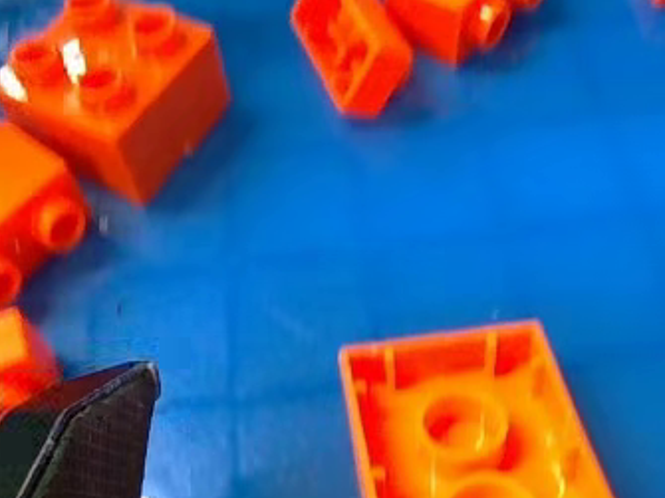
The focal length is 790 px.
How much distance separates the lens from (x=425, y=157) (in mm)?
157

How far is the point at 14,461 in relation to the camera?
2.70 inches

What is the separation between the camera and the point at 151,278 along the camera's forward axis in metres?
0.143

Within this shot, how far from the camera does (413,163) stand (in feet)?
0.512

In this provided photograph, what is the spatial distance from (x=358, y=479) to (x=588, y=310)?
49 mm

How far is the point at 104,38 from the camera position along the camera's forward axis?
0.154 meters

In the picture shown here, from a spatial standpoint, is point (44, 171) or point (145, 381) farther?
point (44, 171)

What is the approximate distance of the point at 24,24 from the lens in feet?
0.613

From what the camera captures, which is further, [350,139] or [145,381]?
[350,139]

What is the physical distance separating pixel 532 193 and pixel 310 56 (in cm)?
5.6

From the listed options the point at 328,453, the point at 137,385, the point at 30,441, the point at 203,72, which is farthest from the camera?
the point at 203,72

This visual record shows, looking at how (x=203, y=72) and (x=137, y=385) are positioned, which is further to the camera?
(x=203, y=72)

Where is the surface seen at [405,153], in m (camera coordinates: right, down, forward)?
(0.015, -0.019, 0.158)

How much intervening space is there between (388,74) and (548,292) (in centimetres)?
5.6

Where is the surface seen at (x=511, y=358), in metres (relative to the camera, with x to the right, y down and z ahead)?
(0.028, 0.017, 0.123)

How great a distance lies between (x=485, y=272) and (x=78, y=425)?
0.084 metres

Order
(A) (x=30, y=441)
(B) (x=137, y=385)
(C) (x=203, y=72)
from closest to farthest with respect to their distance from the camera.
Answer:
(A) (x=30, y=441)
(B) (x=137, y=385)
(C) (x=203, y=72)

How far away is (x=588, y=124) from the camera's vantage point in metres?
0.160

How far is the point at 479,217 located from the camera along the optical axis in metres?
0.147

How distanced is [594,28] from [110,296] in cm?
11.9

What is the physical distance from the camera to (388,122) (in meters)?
0.164

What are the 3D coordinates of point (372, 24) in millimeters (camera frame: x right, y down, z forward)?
(8, -44, 161)
